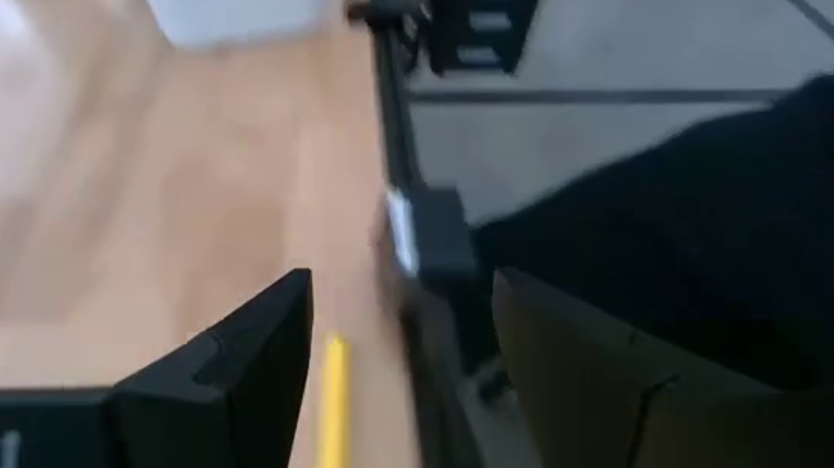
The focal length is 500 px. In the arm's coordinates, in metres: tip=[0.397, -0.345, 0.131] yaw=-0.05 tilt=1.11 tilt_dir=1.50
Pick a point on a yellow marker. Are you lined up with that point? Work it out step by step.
Yellow marker: pixel (332, 450)
Spot straight below the gripper: (370, 463)
Gap right in the image ≈ -0.015 m
Gap up in the image ≈ 0.003 m
Image right, in the arm's axes = (cos(yaw), sin(yaw)) = (cos(-0.05), sin(-0.05)) = (0.999, -0.050)
Image up, in the arm's axes = (-sin(yaw), cos(yaw)) = (0.050, 0.999)
Move = gap right × image right + gap up × image up = -0.015 × (0.999, -0.050) + 0.003 × (0.050, 0.999) = (-0.015, 0.004) m
New position = tip + move = (0.397, -0.345) + (-0.015, 0.004) = (0.382, -0.341) m
Length of the move = √((-0.015)² + 0.004²) = 0.016 m
Lined up (within 0.02 m)? 0.016 < 0.02, so yes
